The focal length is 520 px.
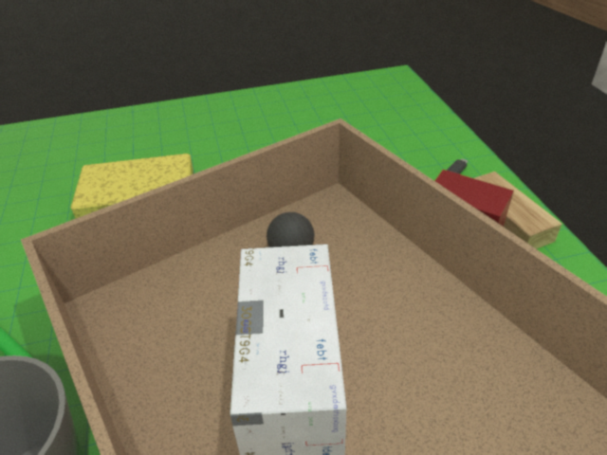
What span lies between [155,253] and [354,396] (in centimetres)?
21.8

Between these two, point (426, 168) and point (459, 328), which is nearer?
point (459, 328)

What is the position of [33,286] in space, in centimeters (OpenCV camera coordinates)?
(-23.8, 5.2, 45.7)

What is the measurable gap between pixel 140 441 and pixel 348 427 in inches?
5.44

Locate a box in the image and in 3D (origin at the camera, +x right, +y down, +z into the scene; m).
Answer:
[287, 355], at (-0.009, 0.075, 0.301)

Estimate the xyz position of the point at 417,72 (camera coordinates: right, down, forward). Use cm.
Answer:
(60.7, -82.4, 275.3)

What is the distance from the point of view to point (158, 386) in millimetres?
374

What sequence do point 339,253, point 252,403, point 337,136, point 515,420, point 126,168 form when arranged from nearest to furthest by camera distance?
point 252,403, point 515,420, point 339,253, point 337,136, point 126,168

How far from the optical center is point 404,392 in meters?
0.363

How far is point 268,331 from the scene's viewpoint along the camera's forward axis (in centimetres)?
31.5

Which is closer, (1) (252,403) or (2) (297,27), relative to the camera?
(1) (252,403)

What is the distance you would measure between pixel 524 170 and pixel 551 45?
1.308 m

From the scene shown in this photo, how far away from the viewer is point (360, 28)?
3.244 metres

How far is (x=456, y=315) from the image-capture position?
413 millimetres

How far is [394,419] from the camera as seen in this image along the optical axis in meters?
0.349

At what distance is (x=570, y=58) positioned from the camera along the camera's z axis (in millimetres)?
2816

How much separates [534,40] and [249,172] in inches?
121.22

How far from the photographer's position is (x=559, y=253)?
1.523 ft
